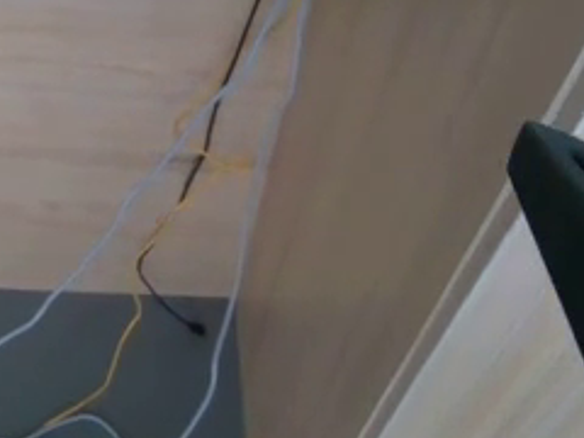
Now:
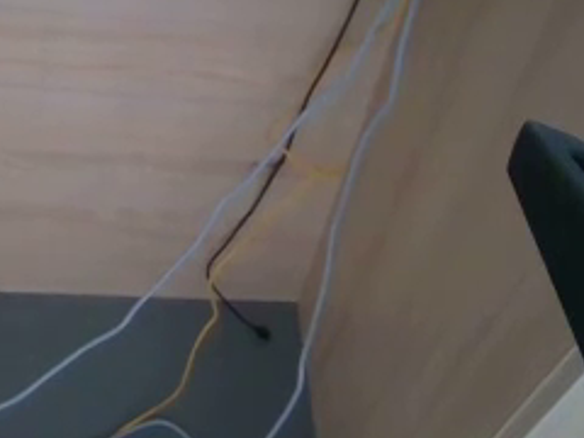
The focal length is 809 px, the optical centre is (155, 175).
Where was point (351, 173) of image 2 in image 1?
[270, 168]
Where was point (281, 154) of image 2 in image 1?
[198, 148]
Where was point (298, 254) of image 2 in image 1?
[227, 249]
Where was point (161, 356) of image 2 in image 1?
[92, 351]
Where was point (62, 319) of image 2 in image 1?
out of view
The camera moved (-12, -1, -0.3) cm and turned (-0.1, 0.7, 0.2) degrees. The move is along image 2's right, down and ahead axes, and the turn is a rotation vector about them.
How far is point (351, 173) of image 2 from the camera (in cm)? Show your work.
Same point in image 1: (270, 168)
Lens distortion: small
Without the rotation = (270, 168) rotated by (0.1, -0.7, -0.2) degrees = (260, 166)
Disparity in x = 260 - 351 = -91 px
Pixels from centre = 260 - 155 = 105 px
Depth = (focal length * move right - pixels from centre * move ahead) / disparity = (809 * (-12) - 105 * (-0.3)) / (-91) = (-9708 - (-31.5)) / (-91) = -9676.5 / (-91) = 106.3 cm
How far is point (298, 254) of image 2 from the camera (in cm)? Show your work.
Same point in image 1: (227, 249)
Lens distortion: small
Without the rotation = (227, 249) rotated by (0.1, -0.7, -0.2) degrees = (217, 247)
Disparity in x = 217 - 298 = -81 px
Pixels from centre = 217 - 155 = 62 px
Depth = (focal length * move right - pixels from centre * move ahead) / disparity = (809 * (-12) - 62 * (-0.3)) / (-81) = (-9708 - (-18.6)) / (-81) = -9689.4 / (-81) = 119.6 cm
